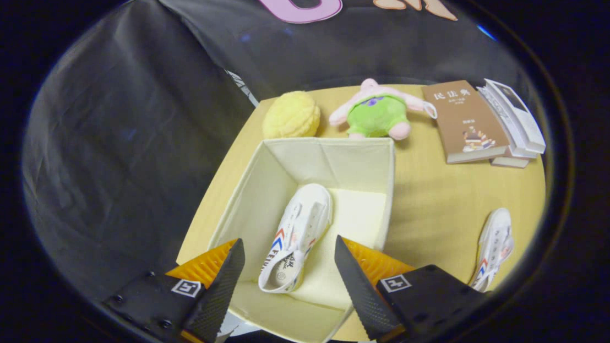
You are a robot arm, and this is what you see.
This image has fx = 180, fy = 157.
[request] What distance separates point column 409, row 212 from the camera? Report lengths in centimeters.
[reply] 29.0
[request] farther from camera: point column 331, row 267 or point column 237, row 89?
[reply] point column 237, row 89
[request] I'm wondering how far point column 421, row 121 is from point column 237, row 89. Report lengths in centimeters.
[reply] 80.9
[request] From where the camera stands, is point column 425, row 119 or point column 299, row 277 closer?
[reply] point column 299, row 277
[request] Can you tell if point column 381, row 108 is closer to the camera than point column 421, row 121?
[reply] Yes
